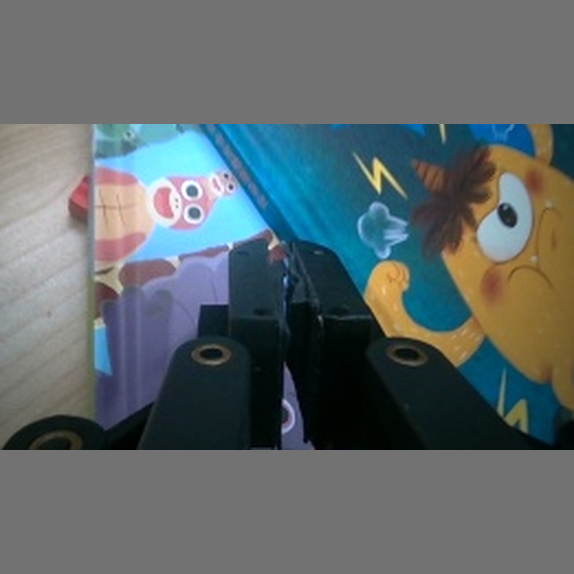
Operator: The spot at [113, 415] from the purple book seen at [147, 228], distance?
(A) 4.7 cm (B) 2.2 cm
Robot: (A)
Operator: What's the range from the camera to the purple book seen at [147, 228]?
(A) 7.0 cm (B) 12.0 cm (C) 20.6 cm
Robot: (B)
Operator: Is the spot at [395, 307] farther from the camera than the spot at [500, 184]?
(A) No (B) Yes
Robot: (A)
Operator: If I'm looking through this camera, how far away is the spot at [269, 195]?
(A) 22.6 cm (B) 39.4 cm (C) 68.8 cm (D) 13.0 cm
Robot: (D)
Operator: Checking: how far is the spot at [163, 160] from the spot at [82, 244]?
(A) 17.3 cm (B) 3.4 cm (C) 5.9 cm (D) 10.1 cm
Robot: (B)
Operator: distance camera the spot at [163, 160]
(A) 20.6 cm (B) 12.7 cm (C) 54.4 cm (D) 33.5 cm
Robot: (B)
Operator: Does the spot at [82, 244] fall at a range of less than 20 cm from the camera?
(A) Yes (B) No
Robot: (A)
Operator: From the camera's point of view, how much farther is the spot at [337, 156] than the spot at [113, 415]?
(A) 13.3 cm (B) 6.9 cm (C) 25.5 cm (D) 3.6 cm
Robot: (D)
